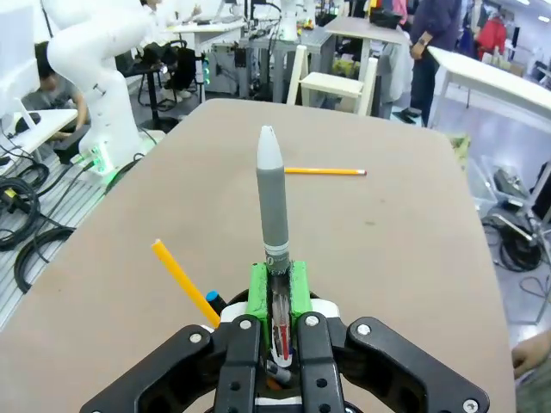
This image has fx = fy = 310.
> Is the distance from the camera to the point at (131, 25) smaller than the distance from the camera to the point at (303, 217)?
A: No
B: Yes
A: No
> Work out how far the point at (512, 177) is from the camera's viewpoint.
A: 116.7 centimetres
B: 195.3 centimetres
B: 195.3 centimetres
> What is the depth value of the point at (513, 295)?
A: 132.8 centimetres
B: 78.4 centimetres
A: 132.8 centimetres
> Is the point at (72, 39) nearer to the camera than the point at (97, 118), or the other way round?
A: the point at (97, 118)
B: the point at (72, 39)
B: the point at (72, 39)
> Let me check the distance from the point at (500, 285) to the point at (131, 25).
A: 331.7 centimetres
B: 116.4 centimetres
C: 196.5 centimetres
C: 196.5 centimetres
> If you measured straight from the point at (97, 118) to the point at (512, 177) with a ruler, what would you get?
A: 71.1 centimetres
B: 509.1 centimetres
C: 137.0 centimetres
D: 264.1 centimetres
D: 264.1 centimetres
